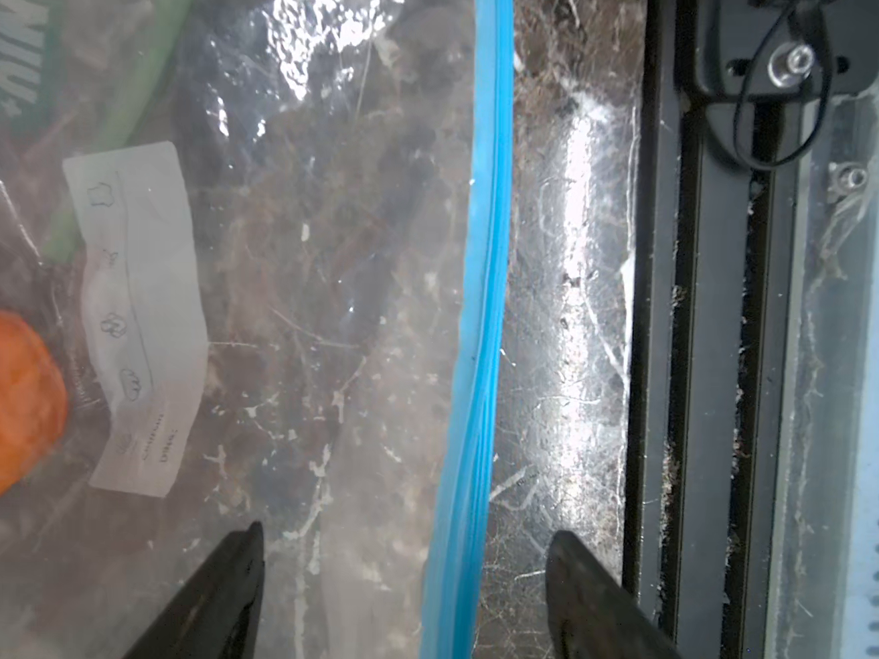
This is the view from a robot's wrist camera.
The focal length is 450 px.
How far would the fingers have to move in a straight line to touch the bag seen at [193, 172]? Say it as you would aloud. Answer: seventeen centimetres
